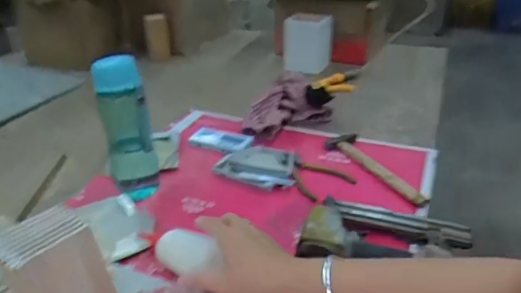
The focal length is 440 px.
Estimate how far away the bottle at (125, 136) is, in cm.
69.8
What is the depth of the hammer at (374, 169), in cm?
80.4
